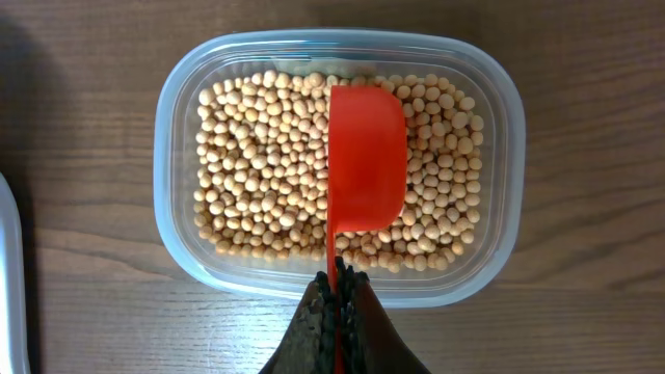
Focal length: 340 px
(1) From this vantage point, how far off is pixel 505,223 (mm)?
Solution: 142 millimeters
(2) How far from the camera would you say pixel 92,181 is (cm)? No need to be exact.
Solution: 23 centimeters
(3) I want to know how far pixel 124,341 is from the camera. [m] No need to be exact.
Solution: 0.23 meters
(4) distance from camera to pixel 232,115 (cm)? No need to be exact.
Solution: 17 centimeters
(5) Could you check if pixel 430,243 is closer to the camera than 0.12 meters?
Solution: no
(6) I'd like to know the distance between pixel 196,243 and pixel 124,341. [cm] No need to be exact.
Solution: 14 centimeters
